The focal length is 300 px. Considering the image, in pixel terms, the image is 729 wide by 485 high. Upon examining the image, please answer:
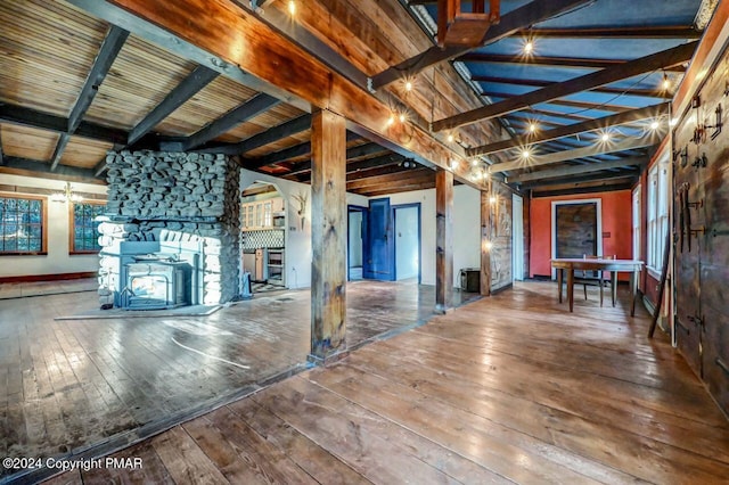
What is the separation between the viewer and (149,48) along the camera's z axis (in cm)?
253

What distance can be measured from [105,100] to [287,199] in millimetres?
3624

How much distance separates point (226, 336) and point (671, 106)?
5.47 m

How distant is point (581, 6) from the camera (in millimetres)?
1856

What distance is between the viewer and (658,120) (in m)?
3.45

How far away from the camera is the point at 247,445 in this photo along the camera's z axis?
1504mm

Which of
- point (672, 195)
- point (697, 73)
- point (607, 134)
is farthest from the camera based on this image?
point (607, 134)

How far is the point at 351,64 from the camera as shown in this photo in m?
2.63

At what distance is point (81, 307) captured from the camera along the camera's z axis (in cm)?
485

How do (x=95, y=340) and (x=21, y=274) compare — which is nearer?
(x=95, y=340)

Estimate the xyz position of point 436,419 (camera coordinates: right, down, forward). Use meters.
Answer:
(0.42, 1.03, 1.72)

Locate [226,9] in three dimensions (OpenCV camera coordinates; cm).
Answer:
(-83, -140, 178)

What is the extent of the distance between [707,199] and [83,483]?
151 inches

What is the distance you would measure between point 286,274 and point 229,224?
6.38 ft

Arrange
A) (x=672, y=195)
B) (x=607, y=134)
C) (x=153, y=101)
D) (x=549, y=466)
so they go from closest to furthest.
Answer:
(x=549, y=466), (x=672, y=195), (x=153, y=101), (x=607, y=134)

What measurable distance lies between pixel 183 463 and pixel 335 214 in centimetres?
183

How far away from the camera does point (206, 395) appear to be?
203cm

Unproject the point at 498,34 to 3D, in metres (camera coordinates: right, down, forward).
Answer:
(0.92, -1.43, 2.04)

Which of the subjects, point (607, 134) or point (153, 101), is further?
point (607, 134)

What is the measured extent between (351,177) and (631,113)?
5.00m

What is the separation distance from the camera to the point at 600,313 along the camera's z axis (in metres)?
4.32

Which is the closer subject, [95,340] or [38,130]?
[95,340]

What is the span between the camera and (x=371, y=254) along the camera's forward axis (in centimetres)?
873
